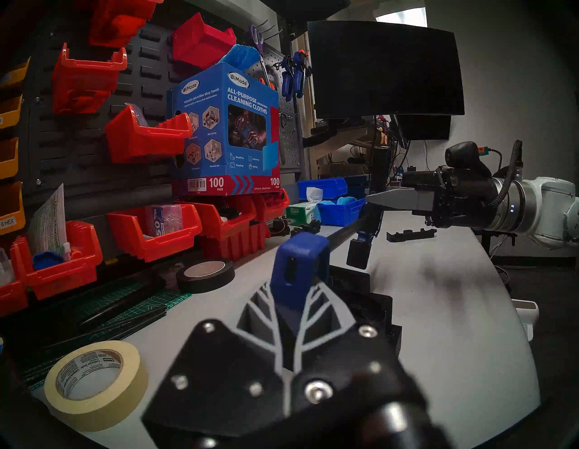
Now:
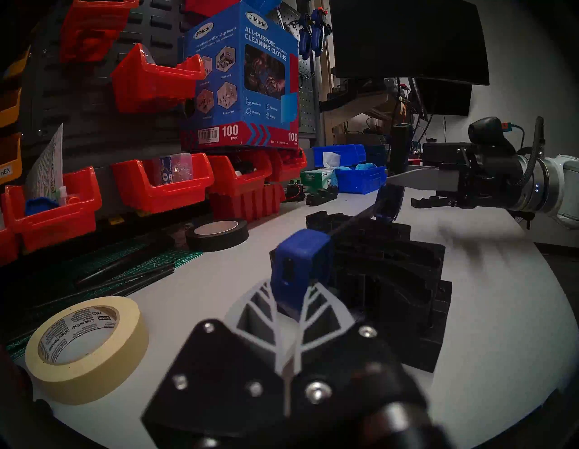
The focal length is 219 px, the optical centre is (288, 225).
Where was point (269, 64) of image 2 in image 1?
[251, 120]
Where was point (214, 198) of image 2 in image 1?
[203, 240]
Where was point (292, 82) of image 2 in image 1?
[273, 133]
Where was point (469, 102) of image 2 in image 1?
[449, 126]
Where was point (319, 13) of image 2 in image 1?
[300, 56]
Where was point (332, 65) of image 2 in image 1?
[314, 103]
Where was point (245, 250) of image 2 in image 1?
[230, 291]
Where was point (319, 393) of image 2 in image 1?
on the gripper
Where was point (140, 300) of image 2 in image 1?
[138, 344]
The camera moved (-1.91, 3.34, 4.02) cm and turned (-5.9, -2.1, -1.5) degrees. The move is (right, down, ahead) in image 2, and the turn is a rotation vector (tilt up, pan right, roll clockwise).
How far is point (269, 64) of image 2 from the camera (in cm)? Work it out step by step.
In image 1: (251, 120)
Lens distortion: too large to triangulate
Depth ≈ 36.0 cm
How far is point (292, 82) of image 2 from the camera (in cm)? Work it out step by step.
In image 1: (273, 133)
Lens distortion: too large to triangulate
Depth ≈ 42.9 cm
